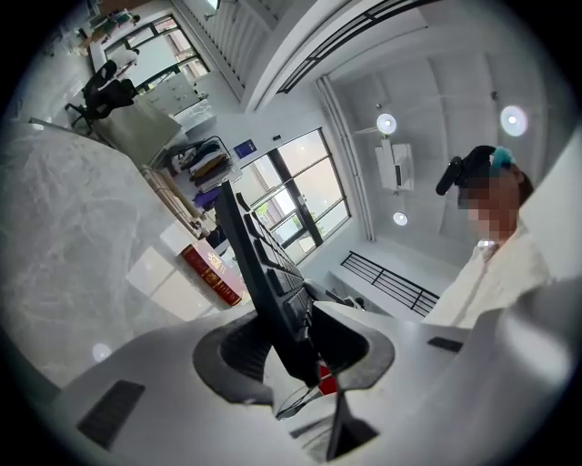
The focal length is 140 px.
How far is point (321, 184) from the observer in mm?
4263

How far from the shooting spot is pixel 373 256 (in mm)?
4863

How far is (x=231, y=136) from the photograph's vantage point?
7.767 ft

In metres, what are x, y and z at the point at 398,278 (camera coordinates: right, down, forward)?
(3.479, 1.454, 3.775)

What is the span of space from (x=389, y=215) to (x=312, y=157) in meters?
3.731

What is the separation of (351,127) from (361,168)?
1.323 meters

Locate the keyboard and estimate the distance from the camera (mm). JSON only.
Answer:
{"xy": [263, 281], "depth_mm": 83}

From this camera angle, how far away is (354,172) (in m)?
4.039

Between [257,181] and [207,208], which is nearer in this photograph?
[207,208]

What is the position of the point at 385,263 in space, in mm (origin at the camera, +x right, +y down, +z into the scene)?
(3326, 1034, 4395)

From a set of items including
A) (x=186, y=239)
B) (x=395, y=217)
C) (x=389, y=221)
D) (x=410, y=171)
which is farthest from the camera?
(x=389, y=221)

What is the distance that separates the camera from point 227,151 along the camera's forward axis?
7.701ft

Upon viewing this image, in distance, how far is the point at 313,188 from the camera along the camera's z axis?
13.618 ft

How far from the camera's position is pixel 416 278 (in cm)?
343.6

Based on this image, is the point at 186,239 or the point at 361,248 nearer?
the point at 186,239

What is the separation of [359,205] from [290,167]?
299.7 centimetres

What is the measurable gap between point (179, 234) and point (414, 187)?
5383 millimetres

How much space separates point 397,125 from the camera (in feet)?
8.448
